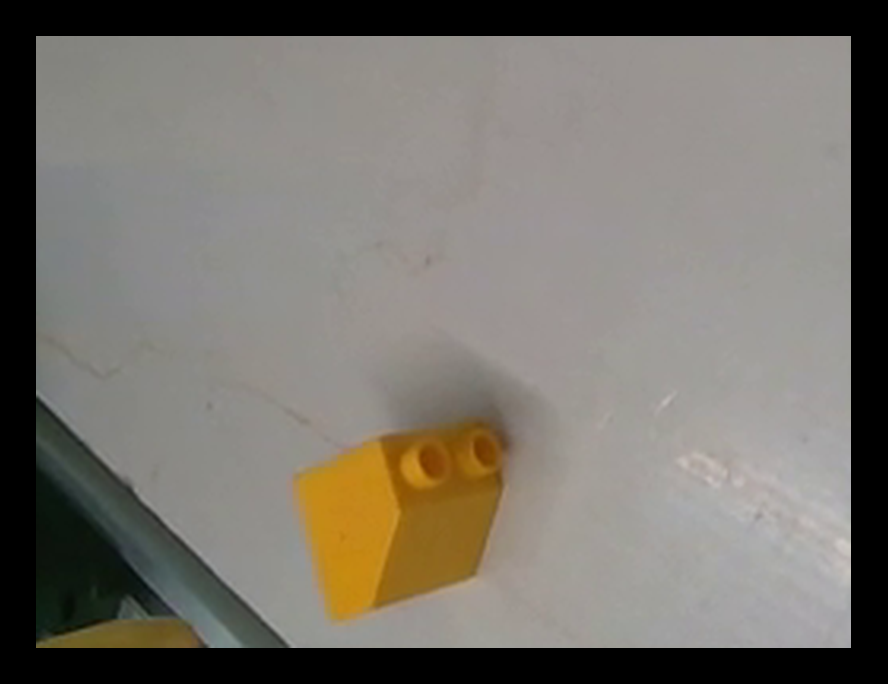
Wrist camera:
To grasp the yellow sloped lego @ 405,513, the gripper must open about 0.041 meters.
